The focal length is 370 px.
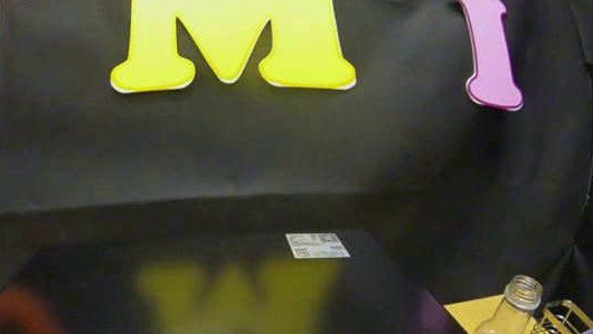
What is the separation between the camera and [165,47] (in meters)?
0.421

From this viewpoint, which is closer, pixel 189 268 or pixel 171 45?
pixel 189 268

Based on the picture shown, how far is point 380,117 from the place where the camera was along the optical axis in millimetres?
517

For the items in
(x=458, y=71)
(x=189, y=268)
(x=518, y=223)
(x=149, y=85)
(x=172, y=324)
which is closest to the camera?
(x=172, y=324)

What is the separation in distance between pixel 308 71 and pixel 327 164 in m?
0.148

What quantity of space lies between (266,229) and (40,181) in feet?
1.038

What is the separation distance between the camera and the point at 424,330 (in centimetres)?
17.8

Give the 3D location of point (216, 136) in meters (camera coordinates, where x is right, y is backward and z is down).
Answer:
(-0.100, -0.452, -0.047)

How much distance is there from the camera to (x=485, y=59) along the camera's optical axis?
1.816 ft

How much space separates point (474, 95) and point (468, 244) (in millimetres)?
305

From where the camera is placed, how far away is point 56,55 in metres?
0.372

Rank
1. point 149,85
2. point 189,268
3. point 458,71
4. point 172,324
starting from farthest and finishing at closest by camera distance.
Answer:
point 458,71, point 149,85, point 189,268, point 172,324

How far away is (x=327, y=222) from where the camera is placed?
513 millimetres

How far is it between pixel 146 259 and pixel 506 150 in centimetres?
64.3

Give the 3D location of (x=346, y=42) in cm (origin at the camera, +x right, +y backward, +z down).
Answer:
(8.0, -49.5, -20.9)

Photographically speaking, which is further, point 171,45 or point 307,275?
point 171,45

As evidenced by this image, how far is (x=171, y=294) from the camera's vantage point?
192mm

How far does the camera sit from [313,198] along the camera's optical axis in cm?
50.3

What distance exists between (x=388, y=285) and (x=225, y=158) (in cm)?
29.7

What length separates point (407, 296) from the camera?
0.702 feet

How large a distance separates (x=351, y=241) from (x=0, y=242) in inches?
18.00

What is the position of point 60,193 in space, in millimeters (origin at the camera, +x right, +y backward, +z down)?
(-299, -389, 24)

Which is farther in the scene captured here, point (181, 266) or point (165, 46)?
point (165, 46)
